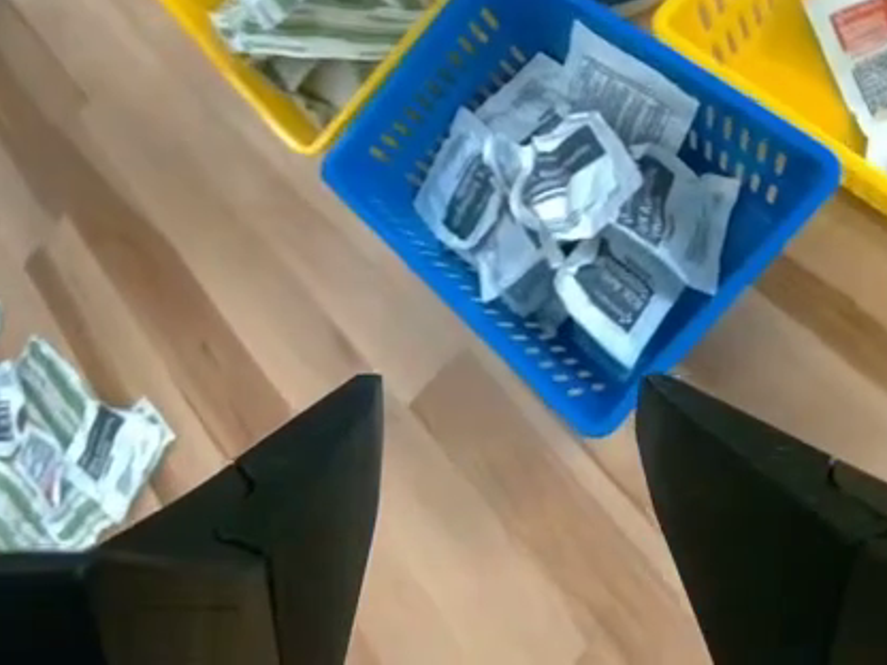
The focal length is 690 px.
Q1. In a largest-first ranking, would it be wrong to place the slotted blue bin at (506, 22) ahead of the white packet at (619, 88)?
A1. no

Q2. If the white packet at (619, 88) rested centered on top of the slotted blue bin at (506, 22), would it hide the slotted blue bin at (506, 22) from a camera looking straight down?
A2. no

